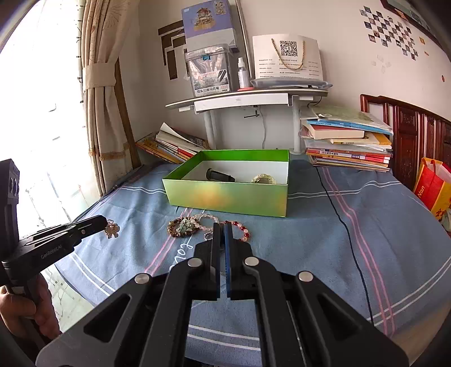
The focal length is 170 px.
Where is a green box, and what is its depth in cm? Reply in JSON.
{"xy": [187, 186], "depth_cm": 36.8}
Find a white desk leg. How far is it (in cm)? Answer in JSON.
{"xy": [207, 116], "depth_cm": 64.8}
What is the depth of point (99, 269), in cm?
24.0
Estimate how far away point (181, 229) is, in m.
0.327
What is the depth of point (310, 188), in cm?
39.2
